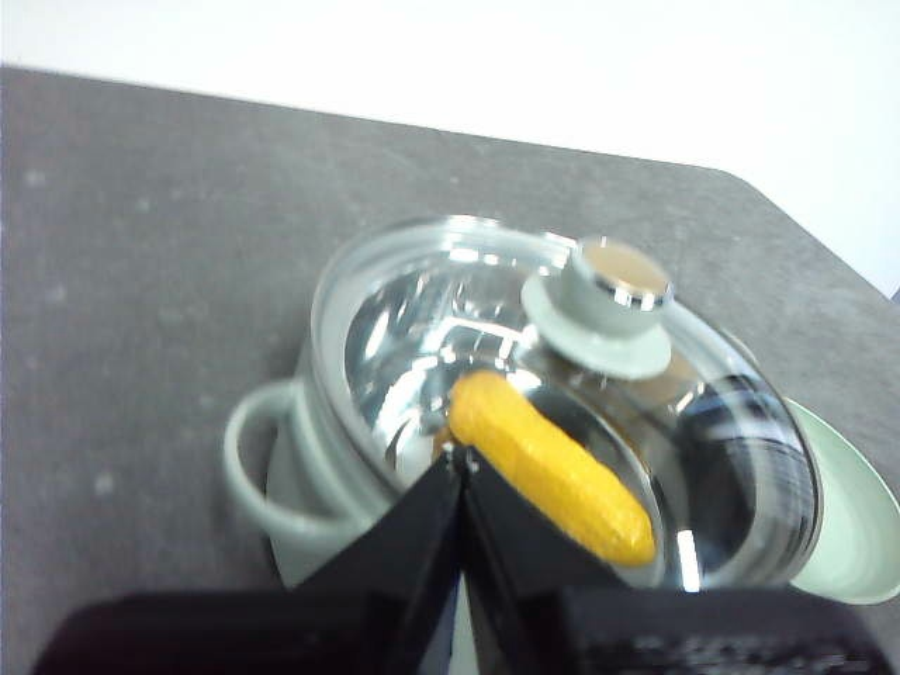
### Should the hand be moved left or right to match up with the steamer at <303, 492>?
Left.

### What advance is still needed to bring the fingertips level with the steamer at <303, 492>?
4in.

